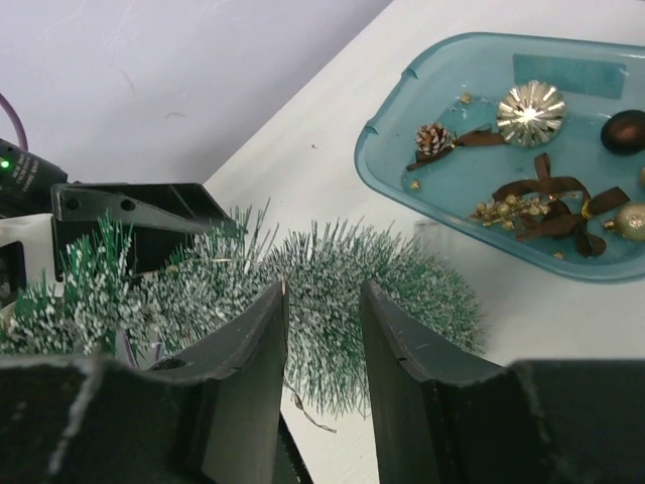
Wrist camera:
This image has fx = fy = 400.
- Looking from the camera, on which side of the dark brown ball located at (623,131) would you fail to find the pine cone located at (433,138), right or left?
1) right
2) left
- 1) right
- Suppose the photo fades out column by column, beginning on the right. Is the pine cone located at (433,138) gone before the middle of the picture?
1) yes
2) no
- 1) yes
